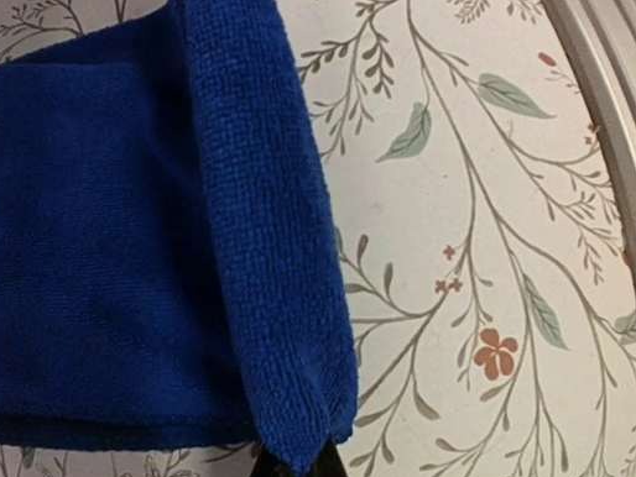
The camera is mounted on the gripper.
Operator: what is distance of the surface at (85, 429) to the camera
[a] 52mm [b] 106mm
Robot: b
Operator: Quick check: how far is the surface at (85, 429) from the surface at (196, 29)?
[a] 407mm [b] 60mm [c] 114mm [d] 216mm
Robot: c
Operator: What's the depth to the surface at (11, 169)?
[a] 115mm [b] 55mm
Robot: a
Operator: What's the distance to the surface at (561, 349) from the camera position?
[a] 79mm [b] 123mm [c] 51mm
Robot: b
